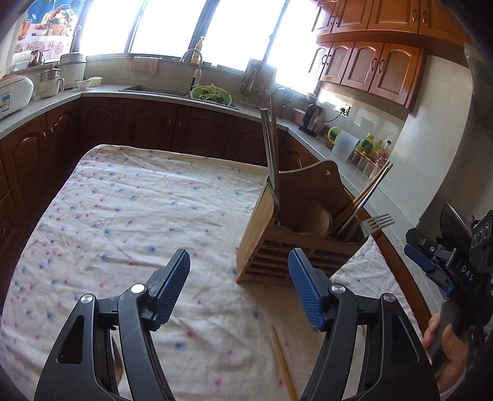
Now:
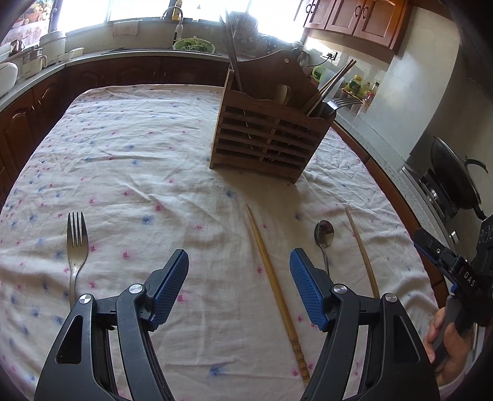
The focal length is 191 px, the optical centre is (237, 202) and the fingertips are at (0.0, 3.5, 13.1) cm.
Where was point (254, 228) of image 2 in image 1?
[277, 346]
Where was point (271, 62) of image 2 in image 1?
[313, 175]
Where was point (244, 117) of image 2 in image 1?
[280, 249]
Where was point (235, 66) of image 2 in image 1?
[276, 182]
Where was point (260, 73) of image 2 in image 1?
[300, 188]
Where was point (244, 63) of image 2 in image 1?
[285, 176]
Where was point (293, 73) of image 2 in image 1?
[331, 184]
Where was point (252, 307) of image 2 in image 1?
out of view
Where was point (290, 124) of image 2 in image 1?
[323, 252]
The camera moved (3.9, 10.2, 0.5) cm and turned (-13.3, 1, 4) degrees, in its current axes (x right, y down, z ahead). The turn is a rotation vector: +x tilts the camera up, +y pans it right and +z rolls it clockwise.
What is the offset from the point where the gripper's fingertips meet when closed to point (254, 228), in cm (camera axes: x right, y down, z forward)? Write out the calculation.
Match in image 1: (277, 346)
Lens distortion: too large to triangulate
Depth by eye ≈ 21.6 cm
Right of the camera = (x − centre x) × depth / focal length = (254 − 237) × 21.6 / 191 = 1.9 cm
Down from the camera = (y − centre y) × depth / focal length = (228 − 202) × 21.6 / 191 = 2.9 cm
From the fingertips = (right, down, depth) − fingertips = (1.9, 2.9, 21.6) − (0.0, 3.5, 13.1) = (1.9, -0.6, 8.5) cm
Between the fingers? no
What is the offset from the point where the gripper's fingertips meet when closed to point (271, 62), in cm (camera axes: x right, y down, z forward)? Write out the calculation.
Match in image 1: (313, 175)
Lens distortion: too large to triangulate
Depth by eye ≈ 20.7 cm
Right of the camera ≈ 4.7 cm
Down from the camera ≈ -19.3 cm
From the fingertips = (right, down, depth) − fingertips = (4.7, -19.3, 20.7) − (0.0, 3.5, 13.1) = (4.7, -22.8, 7.6) cm
Between the fingers? no
